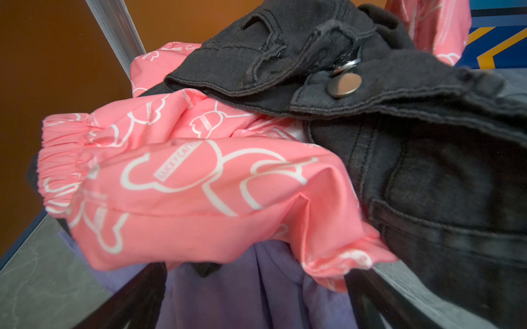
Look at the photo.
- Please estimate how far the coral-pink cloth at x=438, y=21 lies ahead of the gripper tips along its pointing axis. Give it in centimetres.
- 12.0 centimetres
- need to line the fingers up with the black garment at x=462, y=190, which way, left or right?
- Right
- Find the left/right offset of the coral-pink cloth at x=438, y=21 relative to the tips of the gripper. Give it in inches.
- Right: 5.9 inches
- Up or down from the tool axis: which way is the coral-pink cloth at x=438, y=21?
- Up
